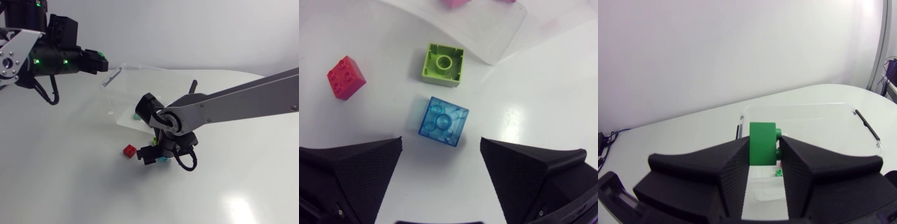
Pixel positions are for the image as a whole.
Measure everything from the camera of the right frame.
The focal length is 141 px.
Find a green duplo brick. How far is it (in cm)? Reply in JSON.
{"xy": [761, 143], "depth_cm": 9.8}
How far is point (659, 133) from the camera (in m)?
0.449
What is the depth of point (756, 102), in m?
0.650
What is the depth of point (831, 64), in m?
0.825
